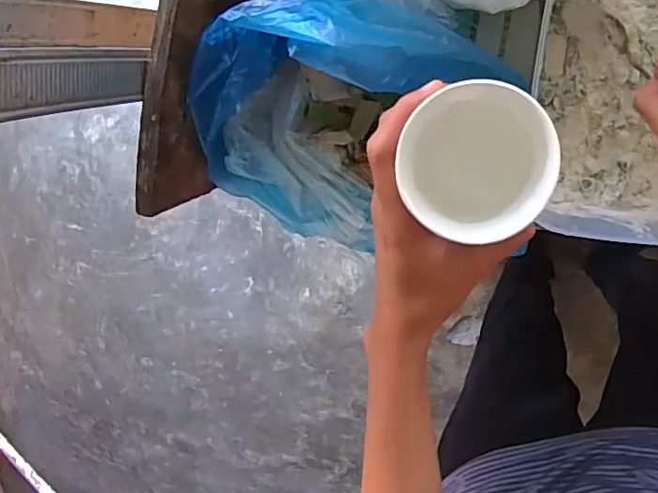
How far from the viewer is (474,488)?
495 mm

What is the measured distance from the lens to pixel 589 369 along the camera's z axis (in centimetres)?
129.6

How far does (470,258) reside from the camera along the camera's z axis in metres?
0.280

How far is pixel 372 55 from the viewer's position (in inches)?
11.32

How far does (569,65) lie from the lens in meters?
0.393

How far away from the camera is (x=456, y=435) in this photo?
0.590 m

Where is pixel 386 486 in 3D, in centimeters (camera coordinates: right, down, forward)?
(2.7, 15.0, 34.2)

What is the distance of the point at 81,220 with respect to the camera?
5.245 feet

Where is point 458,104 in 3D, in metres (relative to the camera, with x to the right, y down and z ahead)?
(0.065, -0.074, 0.286)

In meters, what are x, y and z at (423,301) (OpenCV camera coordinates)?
(0.050, 0.029, 0.302)

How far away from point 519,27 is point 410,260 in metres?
0.226

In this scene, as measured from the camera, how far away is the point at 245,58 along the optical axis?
31.1 centimetres

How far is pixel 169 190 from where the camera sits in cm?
35.1

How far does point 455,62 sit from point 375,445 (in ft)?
0.769

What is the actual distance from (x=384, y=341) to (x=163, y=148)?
0.559ft
